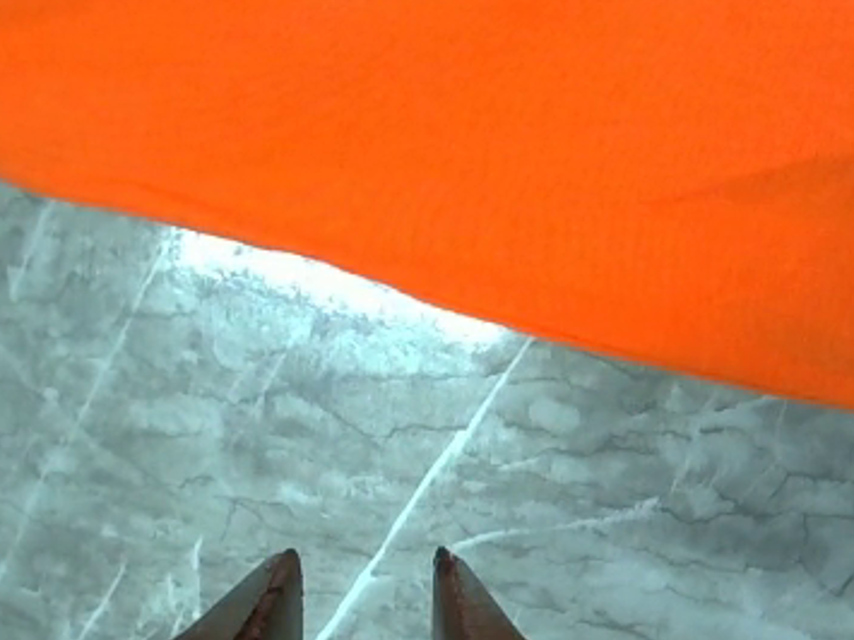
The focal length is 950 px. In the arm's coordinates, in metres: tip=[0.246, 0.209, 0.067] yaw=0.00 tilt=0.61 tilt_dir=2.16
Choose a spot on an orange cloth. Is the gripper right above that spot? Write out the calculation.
Orange cloth: at (807, 143)
Where the gripper would land: (470, 459)
Offset right in the picture ≈ 0.056 m
Offset up in the picture ≈ 0.064 m
Picture right, in the arm's axes = (cos(yaw), sin(yaw)) = (cos(0.00), sin(0.00)) = (1.000, 0.000)
Picture up, in the arm's axes = (-sin(yaw), cos(yaw)) = (0.000, 1.000)
Move = offset right · picture right + offset up · picture up = 0.056 · (1.000, 0.000) + 0.064 · (0.000, 1.000) = (0.056, 0.064) m
Target = tip + move = (0.246, 0.209) + (0.056, 0.064) = (0.302, 0.273) m
Length of the move = √(0.056² + 0.064²) = 0.085 m
Lined up (within 0.02 m)? 0.085 ≥ 0.02, so no
